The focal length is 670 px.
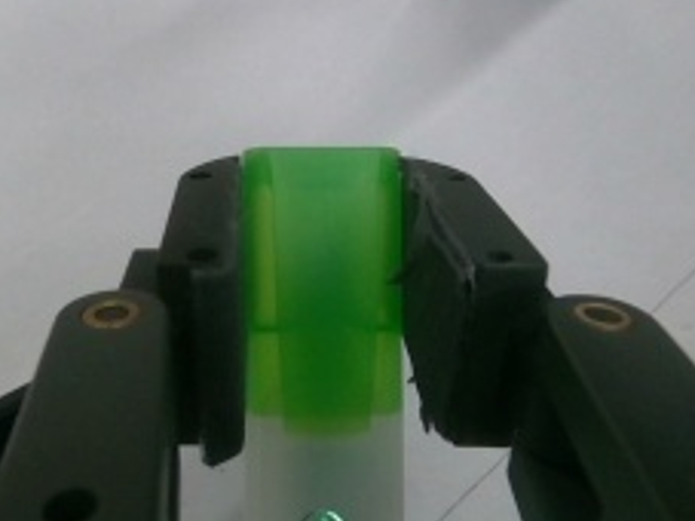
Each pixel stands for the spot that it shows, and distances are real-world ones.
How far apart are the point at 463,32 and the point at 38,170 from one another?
124mm

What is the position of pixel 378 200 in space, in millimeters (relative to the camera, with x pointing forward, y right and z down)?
(92, 4, -8)

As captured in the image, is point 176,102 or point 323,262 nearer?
point 323,262

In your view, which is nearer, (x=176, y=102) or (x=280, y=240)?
(x=280, y=240)

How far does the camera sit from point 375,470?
0.287 ft

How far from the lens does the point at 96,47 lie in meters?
0.177

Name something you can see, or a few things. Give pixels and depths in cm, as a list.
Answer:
- green highlighter (323, 314): 8.8 cm

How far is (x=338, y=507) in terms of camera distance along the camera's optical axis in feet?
0.280

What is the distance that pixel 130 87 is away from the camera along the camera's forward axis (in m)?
0.175

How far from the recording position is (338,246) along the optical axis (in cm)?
8.9

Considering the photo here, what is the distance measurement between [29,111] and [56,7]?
33mm

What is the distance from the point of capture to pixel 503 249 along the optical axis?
8.4 centimetres

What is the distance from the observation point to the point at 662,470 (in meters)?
0.059

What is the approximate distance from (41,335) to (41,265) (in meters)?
0.018

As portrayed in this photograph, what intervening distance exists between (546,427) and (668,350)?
16 mm

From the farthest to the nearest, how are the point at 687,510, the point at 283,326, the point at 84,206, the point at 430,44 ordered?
1. the point at 430,44
2. the point at 84,206
3. the point at 283,326
4. the point at 687,510

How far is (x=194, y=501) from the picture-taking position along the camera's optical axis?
0.474ft

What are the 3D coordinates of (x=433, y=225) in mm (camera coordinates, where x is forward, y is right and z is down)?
(91, 11, -5)
